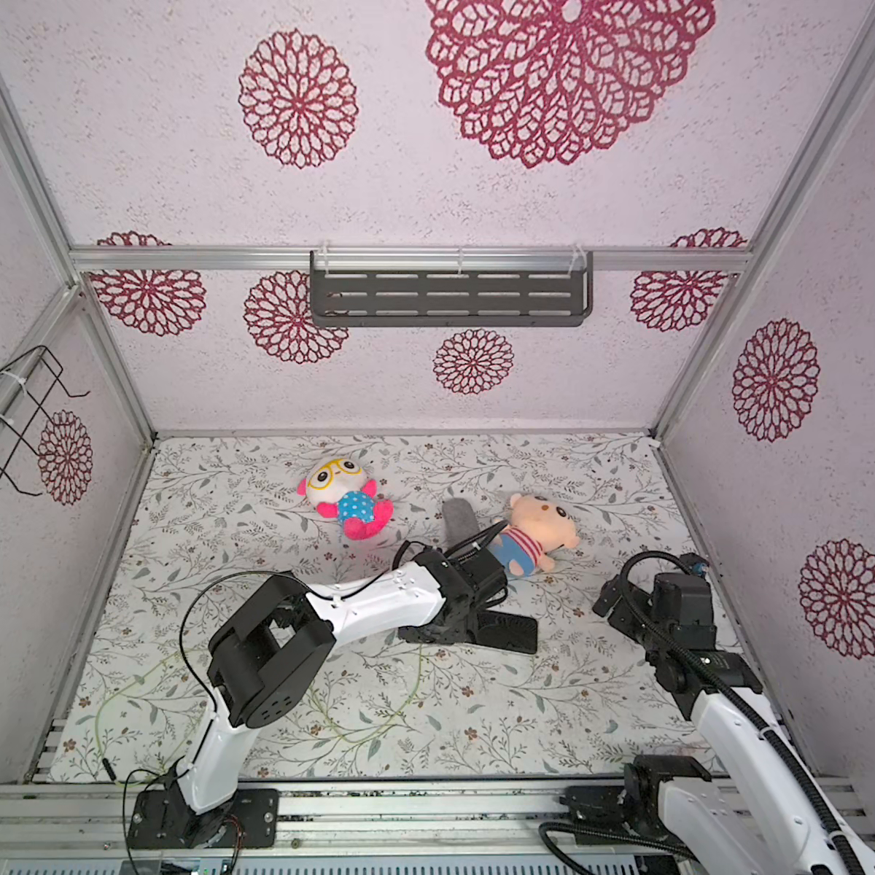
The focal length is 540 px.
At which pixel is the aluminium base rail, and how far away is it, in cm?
(363, 822), 76.6 cm
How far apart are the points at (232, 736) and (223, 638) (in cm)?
9.9
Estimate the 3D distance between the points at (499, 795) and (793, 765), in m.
0.41
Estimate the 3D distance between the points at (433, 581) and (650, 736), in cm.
47.8
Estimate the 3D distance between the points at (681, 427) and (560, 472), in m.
0.31
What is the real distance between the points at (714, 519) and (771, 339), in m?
0.36
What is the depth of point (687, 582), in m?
0.65
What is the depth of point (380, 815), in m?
0.77
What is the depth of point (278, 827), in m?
0.76
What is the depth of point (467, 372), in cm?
117.4
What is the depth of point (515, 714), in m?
0.84
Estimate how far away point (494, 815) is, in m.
0.77
